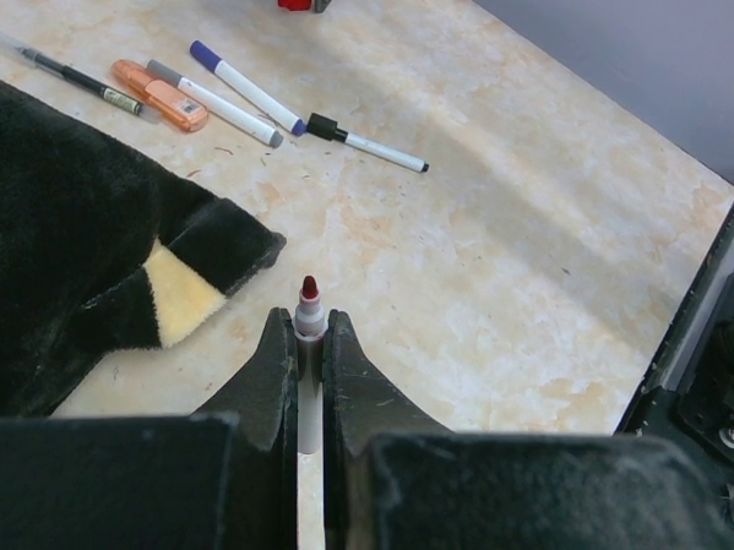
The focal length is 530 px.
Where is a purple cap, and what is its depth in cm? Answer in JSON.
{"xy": [206, 56], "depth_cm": 43.8}
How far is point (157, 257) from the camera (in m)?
0.269
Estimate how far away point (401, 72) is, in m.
0.513
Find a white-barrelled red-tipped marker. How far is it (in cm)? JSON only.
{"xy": [310, 320], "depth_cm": 12.3}
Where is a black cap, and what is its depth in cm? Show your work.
Position in the image: (321, 126)
Endpoints: (308, 122), (346, 134)
Size in the image = sqrt((346 - 308)**2 + (134 - 122)**2) = 40 px
Real size ~ 3.2 cm
Depth = focal length * real size / size in the image = 530 * 3.2 / 40 = 42.4 cm
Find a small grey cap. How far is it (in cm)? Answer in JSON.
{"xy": [155, 66], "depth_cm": 41.1}
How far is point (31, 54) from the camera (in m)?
0.393
